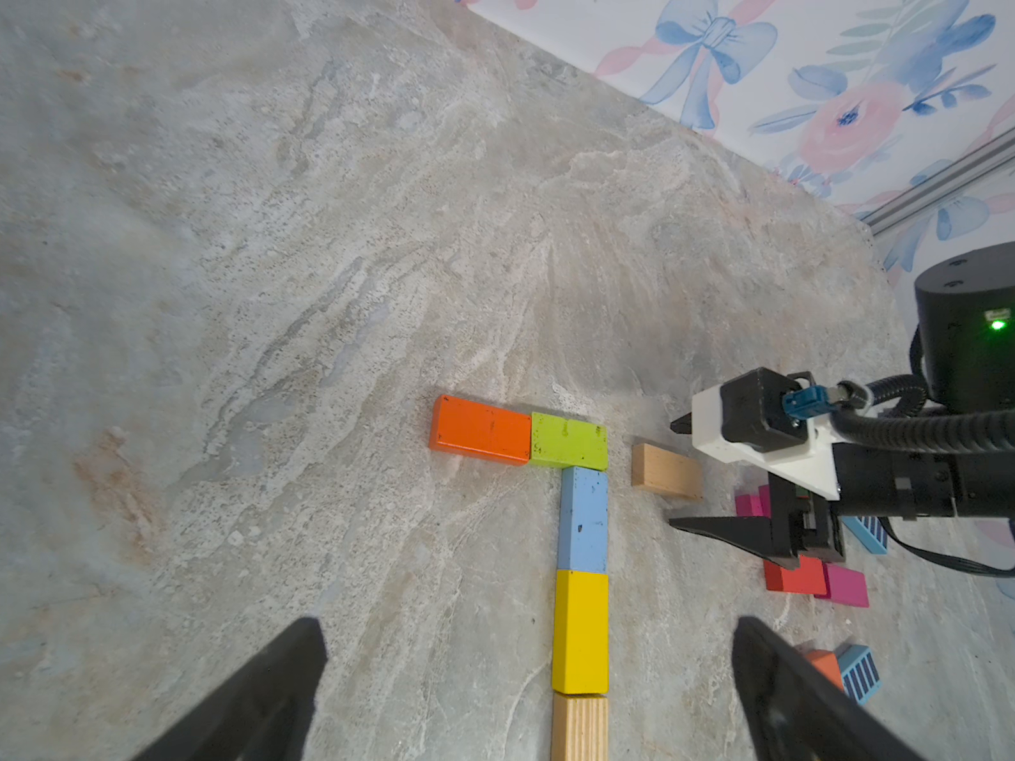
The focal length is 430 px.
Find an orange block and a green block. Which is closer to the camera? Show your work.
Orange block: at (477, 429), depth ≈ 25.8 cm
Green block: at (566, 443), depth ≈ 28.6 cm
Comparison: 25.8 < 28.6
Answer: orange block
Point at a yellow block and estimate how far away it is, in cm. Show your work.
Position in the image: (579, 643)
Edges: (554, 632), (608, 632)
Size in the image = 608 - 554 = 54 px
Physical size ≈ 3.3 cm
Depth = focal length * physical size / size in the image = 430 * 3.3 / 54 = 26.3 cm
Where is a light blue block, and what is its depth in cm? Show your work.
Position in the image: (583, 483)
Edges: (560, 519), (606, 520)
Size in the image = sqrt((606 - 560)^2 + (520 - 519)^2) = 46 px
Physical size ≈ 3.1 cm
Depth = focal length * physical size / size in the image = 430 * 3.1 / 46 = 29.0 cm
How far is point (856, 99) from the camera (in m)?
0.554
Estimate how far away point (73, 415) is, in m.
0.186
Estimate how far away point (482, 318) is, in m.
0.300
